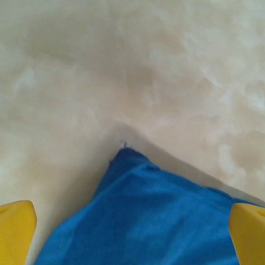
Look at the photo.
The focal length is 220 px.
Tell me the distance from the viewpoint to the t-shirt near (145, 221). About 15.1 cm.
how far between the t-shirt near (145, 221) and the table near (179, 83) About 10.3 cm.
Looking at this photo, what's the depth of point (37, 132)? About 13.5 cm.
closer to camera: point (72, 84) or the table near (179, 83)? Point (72, 84).
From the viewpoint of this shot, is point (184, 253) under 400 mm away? Yes.
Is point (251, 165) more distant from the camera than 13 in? No.
